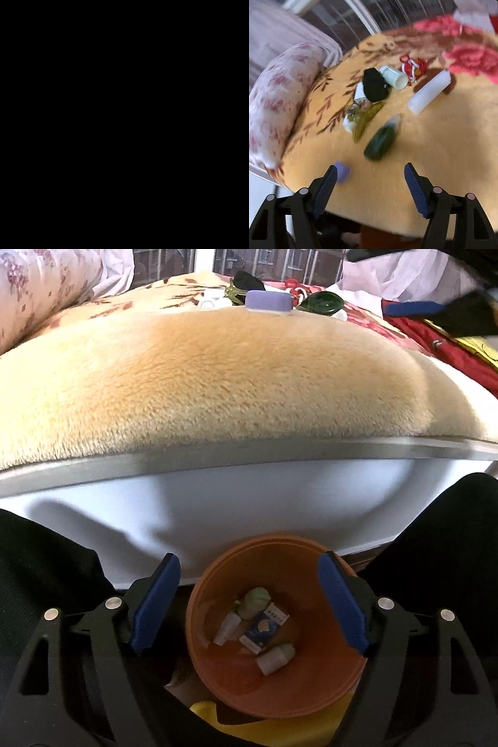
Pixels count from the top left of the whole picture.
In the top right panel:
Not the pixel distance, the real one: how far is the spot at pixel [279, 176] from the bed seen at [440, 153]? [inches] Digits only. 18.3
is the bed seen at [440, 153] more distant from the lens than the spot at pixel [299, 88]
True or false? false
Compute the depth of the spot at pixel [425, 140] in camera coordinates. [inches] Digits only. 6.6
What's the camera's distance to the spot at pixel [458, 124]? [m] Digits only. 0.160
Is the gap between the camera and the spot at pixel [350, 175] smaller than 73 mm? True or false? false
